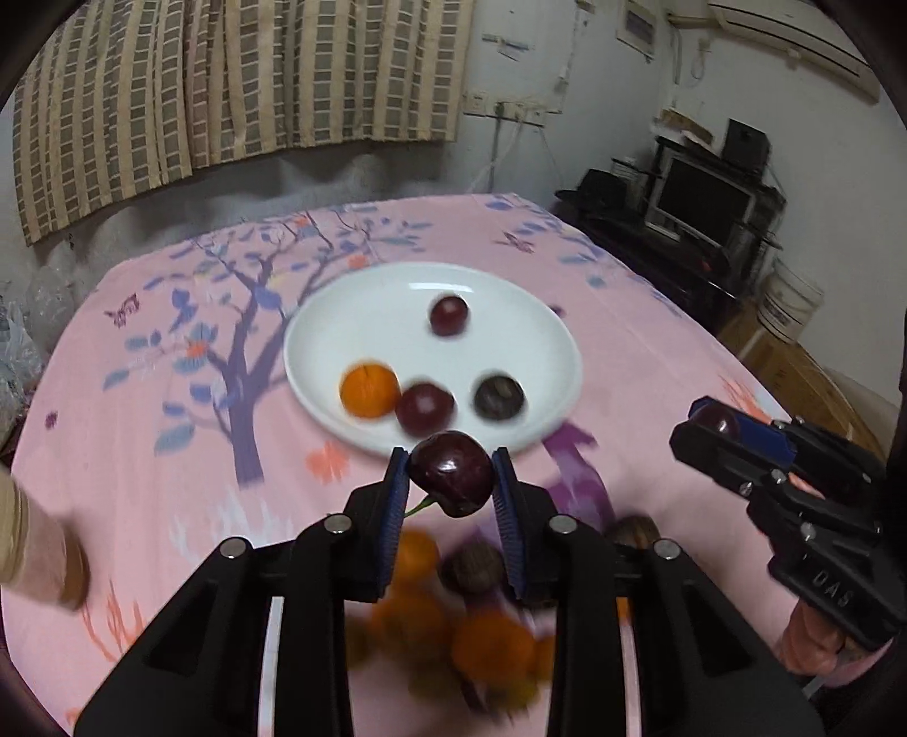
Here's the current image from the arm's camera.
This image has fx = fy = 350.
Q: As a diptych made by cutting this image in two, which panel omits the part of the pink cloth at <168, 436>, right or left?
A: Right.
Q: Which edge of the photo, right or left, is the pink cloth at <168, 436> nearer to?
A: Left.
